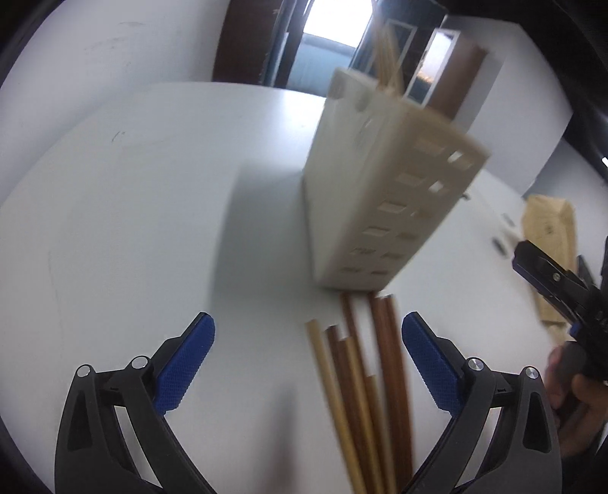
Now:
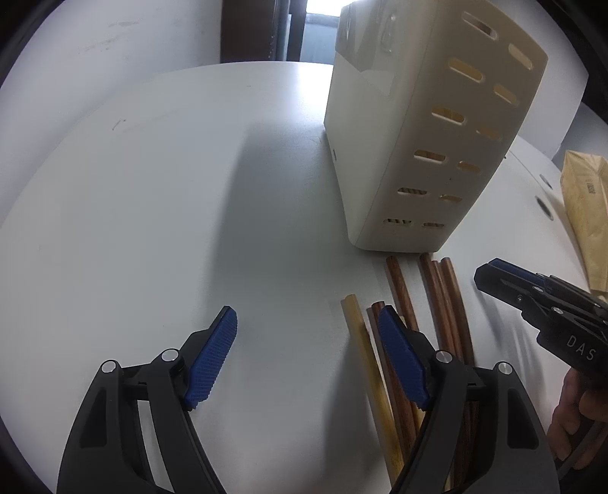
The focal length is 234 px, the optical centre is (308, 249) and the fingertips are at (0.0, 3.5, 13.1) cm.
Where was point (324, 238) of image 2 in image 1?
[295, 275]
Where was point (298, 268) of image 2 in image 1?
[275, 297]
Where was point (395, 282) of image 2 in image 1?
[346, 312]
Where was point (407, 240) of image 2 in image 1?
[356, 282]
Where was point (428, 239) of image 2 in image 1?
[375, 282]
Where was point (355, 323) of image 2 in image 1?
[316, 342]
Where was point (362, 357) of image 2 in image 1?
[321, 372]
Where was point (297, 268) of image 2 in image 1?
[274, 297]
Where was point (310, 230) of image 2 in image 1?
[285, 267]
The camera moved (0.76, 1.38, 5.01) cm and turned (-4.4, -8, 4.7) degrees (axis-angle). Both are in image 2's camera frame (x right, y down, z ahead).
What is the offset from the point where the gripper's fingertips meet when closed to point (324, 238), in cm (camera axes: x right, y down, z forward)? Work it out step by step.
Same point in image 1: (295, 275)
Lens distortion: small
Without the rotation = (295, 275) rotated by (4.4, 8, -4.7) degrees = (329, 257)
Parallax in y = 257 − 238 = 19 px
Pixels from centre = 257 − 249 = 8 px
Depth = (focal length × move down − pixels from centre × move ahead) / parallax = (234 × 1.38 − 8 × 5.01) / 19 = (322.92 − 40.08) / 19 = 282.84 / 19 = 14.9 cm
Right of the camera = (x − centre x) × depth / focal length = (324 − 308) × 14.9 / 234 = 1.0 cm
Down from the camera = (y − centre y) × depth / focal length = (238 − 249) × 14.9 / 234 = -0.7 cm
From the fingertips = (right, down, depth) − fingertips = (1.0, -0.7, 14.9) − (0.0, 3.5, 13.1) = (1.0, -4.2, 1.8) cm
Would the fingertips close on that exact spot? no
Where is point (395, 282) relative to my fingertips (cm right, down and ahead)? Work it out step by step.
Same point in image 1: (346, 312)
Lens distortion: too large to triangulate
Depth by eye ≈ 13.9 cm
Right of the camera ≈ 5.4 cm
Down from the camera ≈ 2.0 cm
From the fingertips = (right, down, depth) − fingertips = (5.4, 2.0, 13.9) − (0.0, 3.5, 13.1) = (5.4, -1.5, 0.8) cm
Would the fingertips close on that exact spot? no
